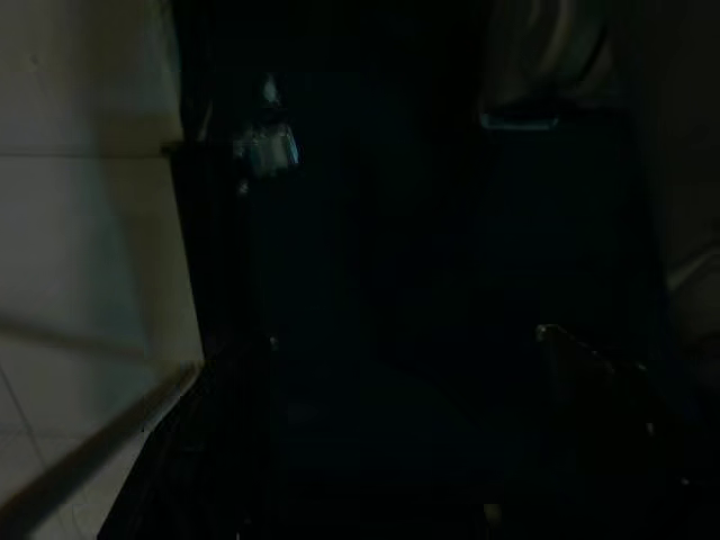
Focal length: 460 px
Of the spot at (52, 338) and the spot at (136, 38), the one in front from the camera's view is the spot at (136, 38).
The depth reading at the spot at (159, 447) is 7.4 centimetres.
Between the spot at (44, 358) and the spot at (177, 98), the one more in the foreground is the spot at (177, 98).
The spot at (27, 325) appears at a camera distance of 79.6 centimetres.
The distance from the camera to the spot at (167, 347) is 79.4 centimetres.
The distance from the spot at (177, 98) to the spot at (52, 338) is 52.7 centimetres.
